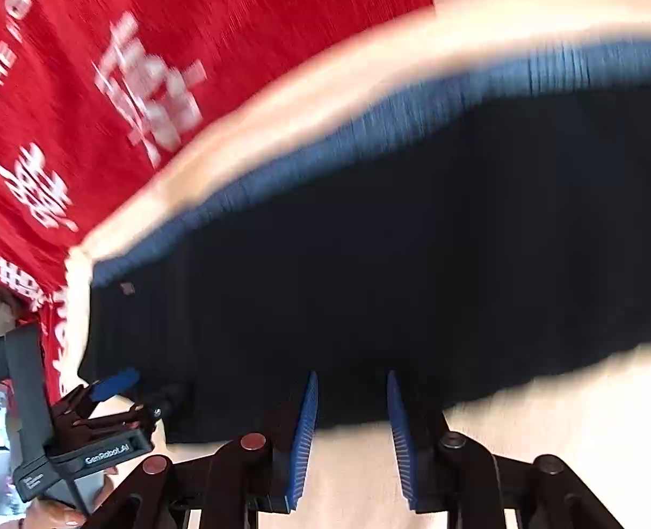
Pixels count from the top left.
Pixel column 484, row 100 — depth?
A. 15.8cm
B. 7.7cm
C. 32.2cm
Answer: A.
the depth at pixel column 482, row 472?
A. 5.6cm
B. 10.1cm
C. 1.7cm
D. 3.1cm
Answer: A.
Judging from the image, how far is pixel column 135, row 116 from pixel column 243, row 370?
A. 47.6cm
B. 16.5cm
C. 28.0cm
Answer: C.
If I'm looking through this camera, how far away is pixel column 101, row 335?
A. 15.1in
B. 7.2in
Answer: A.
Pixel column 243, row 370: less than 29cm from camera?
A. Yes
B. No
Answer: A.
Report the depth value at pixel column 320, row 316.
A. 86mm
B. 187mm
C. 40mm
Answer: B.
